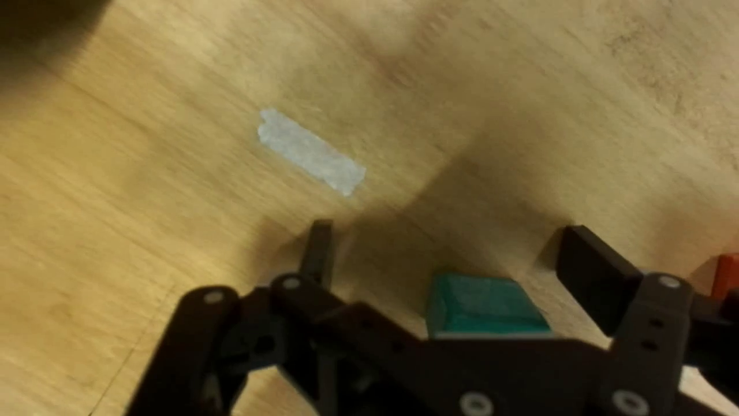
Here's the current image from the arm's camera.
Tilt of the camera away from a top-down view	16 degrees
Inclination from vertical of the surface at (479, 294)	3 degrees
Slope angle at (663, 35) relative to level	0 degrees
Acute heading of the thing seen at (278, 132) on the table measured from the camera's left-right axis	33 degrees
